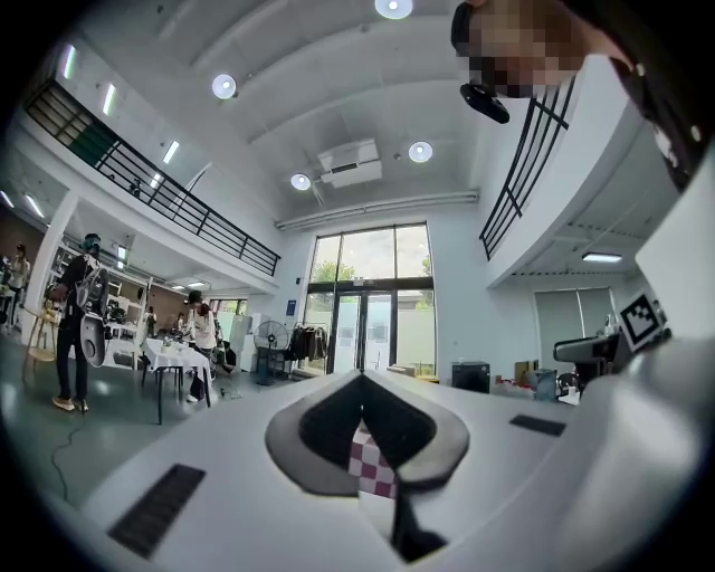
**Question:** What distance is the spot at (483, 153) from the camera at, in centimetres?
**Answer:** 249.6

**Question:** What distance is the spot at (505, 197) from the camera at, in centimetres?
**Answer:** 225.6

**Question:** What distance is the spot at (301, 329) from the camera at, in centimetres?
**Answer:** 400.5

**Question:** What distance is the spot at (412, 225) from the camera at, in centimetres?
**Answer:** 452.0

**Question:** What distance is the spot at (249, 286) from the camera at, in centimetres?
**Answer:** 451.3

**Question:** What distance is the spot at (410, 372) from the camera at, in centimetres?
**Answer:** 299.1

